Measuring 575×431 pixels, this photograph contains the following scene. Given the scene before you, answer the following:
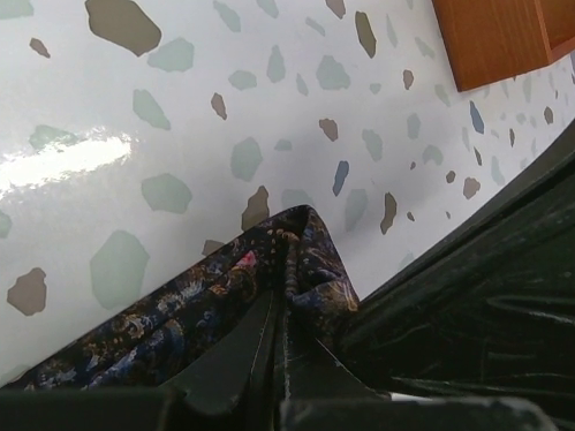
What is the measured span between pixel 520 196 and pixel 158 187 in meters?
0.096

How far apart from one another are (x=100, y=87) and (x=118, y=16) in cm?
2.2

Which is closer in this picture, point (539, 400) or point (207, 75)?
point (539, 400)

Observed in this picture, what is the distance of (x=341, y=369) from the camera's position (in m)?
0.085

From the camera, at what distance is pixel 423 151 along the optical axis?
0.742ft

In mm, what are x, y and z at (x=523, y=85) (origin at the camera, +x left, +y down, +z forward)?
(-171, -94, 319)

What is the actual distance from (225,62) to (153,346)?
9.3 centimetres

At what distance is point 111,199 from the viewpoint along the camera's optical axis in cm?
12.4

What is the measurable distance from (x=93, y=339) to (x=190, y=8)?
10.4cm

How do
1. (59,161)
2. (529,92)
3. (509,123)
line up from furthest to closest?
(529,92) → (509,123) → (59,161)

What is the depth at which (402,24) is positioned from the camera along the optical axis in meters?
0.224

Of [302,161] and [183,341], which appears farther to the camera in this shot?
[302,161]

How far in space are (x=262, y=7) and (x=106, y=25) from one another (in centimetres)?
6.0

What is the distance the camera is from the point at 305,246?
0.142 meters

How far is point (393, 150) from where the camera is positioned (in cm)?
21.0

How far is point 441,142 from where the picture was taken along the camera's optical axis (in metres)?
0.239

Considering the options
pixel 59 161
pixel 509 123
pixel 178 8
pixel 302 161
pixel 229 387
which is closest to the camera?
pixel 229 387

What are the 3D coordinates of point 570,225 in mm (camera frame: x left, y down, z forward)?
(-53, 2, 81)

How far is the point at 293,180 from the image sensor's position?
16.8cm

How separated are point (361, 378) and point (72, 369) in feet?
0.230

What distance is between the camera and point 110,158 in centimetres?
12.5

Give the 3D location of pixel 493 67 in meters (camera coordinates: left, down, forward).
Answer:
(-0.110, -0.078, 0.235)

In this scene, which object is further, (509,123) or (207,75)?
(509,123)
